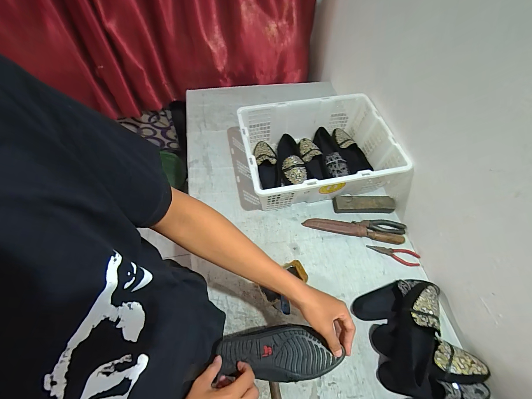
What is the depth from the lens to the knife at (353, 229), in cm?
74.6
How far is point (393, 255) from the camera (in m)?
0.714
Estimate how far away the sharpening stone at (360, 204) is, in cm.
78.4
